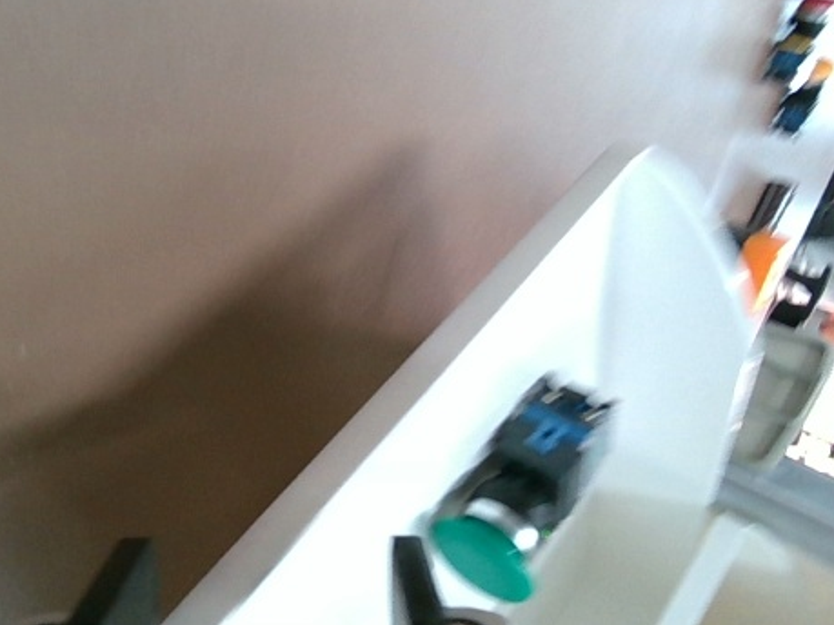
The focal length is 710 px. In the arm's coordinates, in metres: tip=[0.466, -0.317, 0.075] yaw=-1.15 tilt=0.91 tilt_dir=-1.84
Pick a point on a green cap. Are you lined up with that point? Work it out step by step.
Green cap: at (471, 544)
Spot straight below the gripper: (274, 572)
Offset right in the picture ≈ 0.083 m
Offset up in the picture ≈ -0.066 m (measured in the arm's xy plane; from this camera angle, the point appears above the landing spot)
Picture right, in the arm's axes = (cos(yaw), sin(yaw)) = (cos(-1.15), sin(-1.15)) = (0.408, -0.913)
Picture up, in the arm's axes = (-sin(yaw), cos(yaw)) = (0.913, 0.408)
Move = offset right × picture right + offset up × picture up = 0.083 × (0.408, -0.913) + (-0.066) × (0.913, 0.408) = (-0.026, -0.103) m
New position = tip + move = (0.466, -0.317) + (-0.026, -0.103) = (0.440, -0.420) m
Length of the move = √((-0.026)² + (-0.103)²) = 0.106 m
Lined up (within 0.02 m)? 0.106 ≥ 0.02, so no
